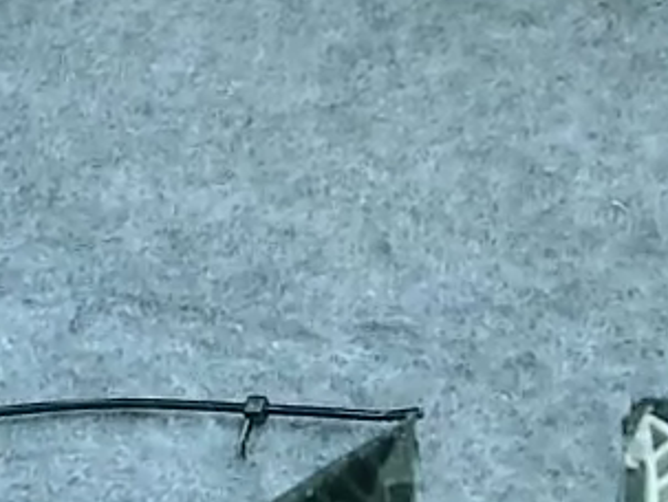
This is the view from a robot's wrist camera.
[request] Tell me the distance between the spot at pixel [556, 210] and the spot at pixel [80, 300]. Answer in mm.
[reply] About 107 millimeters.
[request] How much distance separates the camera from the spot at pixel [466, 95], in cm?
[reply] Roughly 22.9 centimeters from the viewpoint.
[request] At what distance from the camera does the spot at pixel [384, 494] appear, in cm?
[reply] It's 12.0 centimeters away.
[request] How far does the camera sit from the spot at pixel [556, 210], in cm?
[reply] Looks like 21.3 centimeters.
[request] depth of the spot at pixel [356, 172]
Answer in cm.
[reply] Close to 22.7 centimeters.
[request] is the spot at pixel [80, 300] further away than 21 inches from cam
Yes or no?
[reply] no
